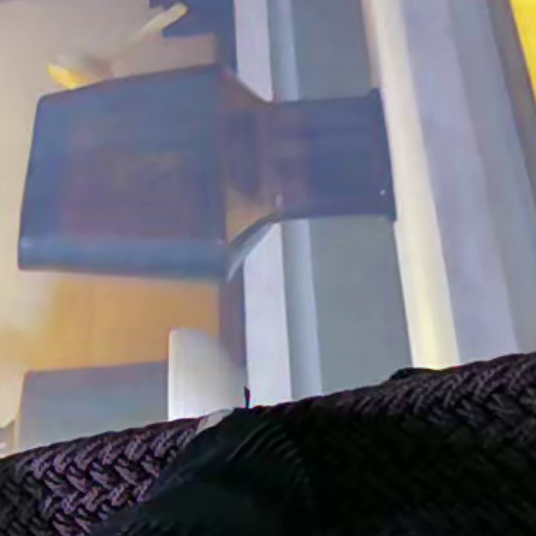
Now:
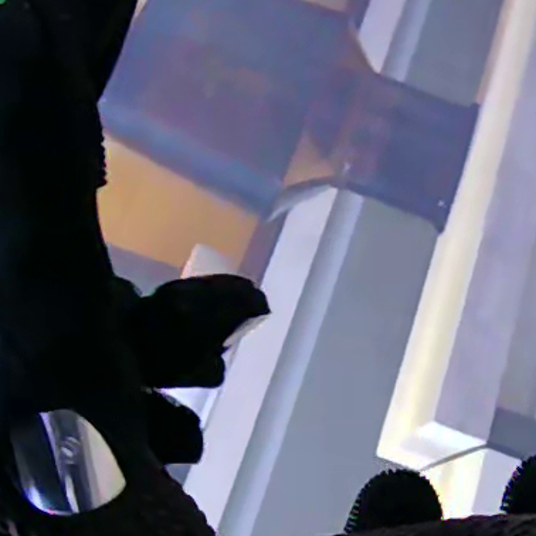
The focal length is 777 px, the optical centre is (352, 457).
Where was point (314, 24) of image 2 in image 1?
[192, 85]
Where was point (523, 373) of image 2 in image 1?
[533, 315]
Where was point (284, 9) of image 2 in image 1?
[159, 84]
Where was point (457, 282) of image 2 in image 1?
[430, 259]
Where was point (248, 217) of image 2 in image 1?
[208, 286]
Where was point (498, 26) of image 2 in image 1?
[363, 9]
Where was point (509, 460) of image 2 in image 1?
out of view
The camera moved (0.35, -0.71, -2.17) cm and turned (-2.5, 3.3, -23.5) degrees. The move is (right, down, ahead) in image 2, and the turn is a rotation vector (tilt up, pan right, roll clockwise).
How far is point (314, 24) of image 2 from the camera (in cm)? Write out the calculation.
Same point in image 1: (192, 85)
Lens distortion: small
Without the rotation = (192, 85) rotated by (2.5, -3.3, 23.5) degrees = (316, -3)
Shift in y = -3 - 24 = -27 px
Pixels from centre = -3 - 457 = -460 px
Depth = (focal length · move down - pixels from centre · move ahead) / shift = (777 · (-0.71) - (-460) · (-2.17)) / (-27) = (-551.67 - 998.2) / (-27) = -1549.87 / (-27) = 57.4 cm
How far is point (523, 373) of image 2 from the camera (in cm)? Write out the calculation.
Same point in image 1: (533, 315)
Lens distortion: small
Without the rotation = (533, 315) rotated by (2.5, -3.3, 23.5) degrees = (537, 358)
Shift in y = 358 - 373 = -15 px
Pixels from centre = 358 - 457 = -99 px
Depth = (focal length · move down - pixels from centre · move ahead) / shift = (777 · (-0.71) - (-99) · (-2.17)) / (-15) = (-551.67 - 214.83) / (-15) = -766.5 / (-15) = 51.1 cm
